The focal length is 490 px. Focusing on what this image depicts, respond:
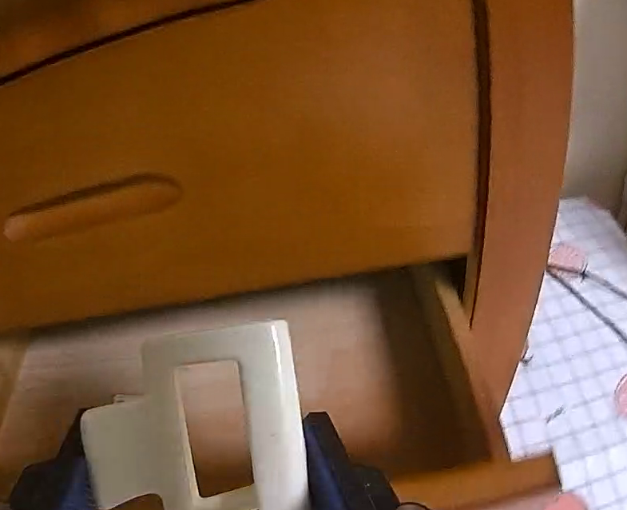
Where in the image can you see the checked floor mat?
(613, 448)

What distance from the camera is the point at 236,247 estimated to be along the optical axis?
23.4 centimetres

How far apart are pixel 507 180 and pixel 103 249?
19.6 centimetres

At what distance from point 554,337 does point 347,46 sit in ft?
1.522

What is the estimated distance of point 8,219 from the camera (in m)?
0.205

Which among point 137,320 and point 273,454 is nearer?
point 273,454

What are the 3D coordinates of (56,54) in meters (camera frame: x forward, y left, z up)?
(0.158, 0.093, 0.079)

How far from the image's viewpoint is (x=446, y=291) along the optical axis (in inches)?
11.05

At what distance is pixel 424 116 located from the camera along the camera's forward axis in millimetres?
198

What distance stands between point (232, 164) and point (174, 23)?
0.066 meters

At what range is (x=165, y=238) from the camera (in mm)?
226

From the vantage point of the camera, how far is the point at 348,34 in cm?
17.1

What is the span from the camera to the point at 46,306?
24.5 cm

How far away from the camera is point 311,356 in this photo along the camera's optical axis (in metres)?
0.329

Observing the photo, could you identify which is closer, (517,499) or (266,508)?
(266,508)

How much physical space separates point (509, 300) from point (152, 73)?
0.728 ft

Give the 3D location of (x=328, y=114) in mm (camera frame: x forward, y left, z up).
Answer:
(193, -8, 56)

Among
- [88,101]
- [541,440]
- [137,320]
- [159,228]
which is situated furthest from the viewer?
[541,440]
